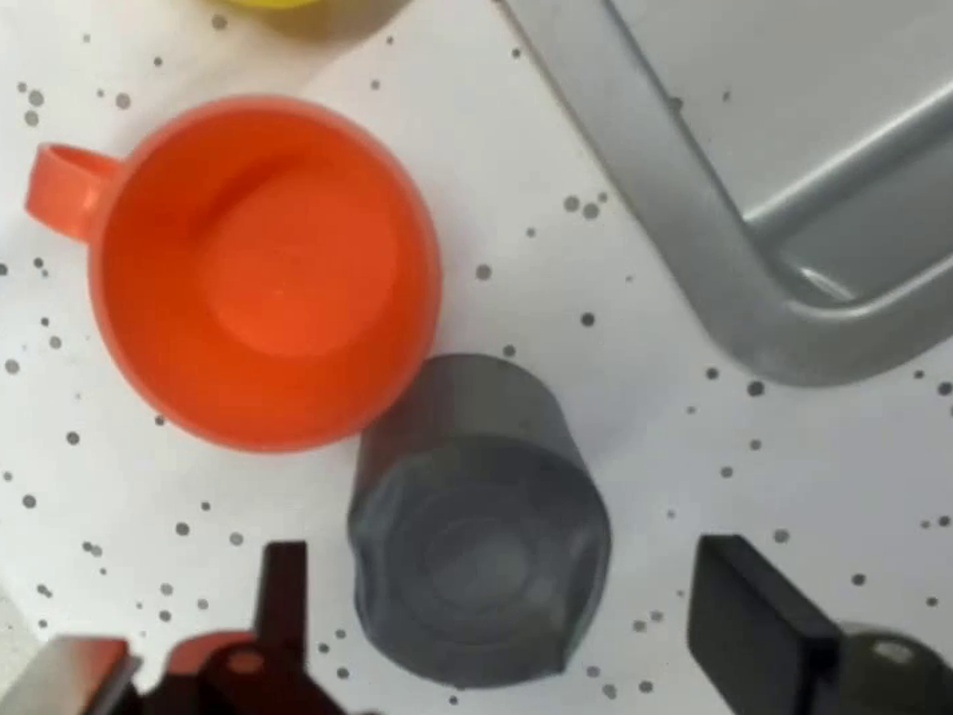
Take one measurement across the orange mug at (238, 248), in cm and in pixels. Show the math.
True size ~ 5.8 cm
Endpoints: (202, 107), (292, 452)
Apparent size = sqrt((292 - 202)**2 + (452 - 107)**2) = 357 px
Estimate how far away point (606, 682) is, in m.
0.217
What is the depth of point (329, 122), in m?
0.154
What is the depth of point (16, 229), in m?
0.201
